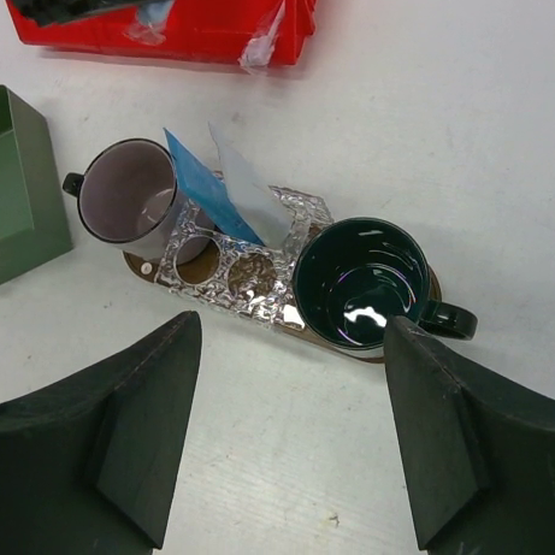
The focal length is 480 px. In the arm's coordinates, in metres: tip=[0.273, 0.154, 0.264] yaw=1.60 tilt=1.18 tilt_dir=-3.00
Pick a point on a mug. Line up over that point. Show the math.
Mug: at (131, 202)
Spot straight below the gripper: (377, 377)
Gap right in the picture ≈ -0.210 m
Gap up in the picture ≈ 0.154 m
Picture right, in the arm's axes = (cos(yaw), sin(yaw)) = (cos(1.60), sin(1.60)) = (-0.029, 1.000)
Picture up, in the arm's axes = (-sin(yaw), cos(yaw)) = (-1.000, -0.029)
Move = gap right · picture right + gap up · picture up = -0.210 · (-0.029, 1.000) + 0.154 · (-1.000, -0.029) = (-0.148, -0.214) m
Goal = tip + move = (0.273, 0.154) + (-0.148, -0.214) = (0.125, -0.060) m
Distance to move = √((-0.148)² + (-0.214)²) = 0.260 m
Lined up to begin with (within 0.02 m)? 0.260 ≥ 0.02, so no
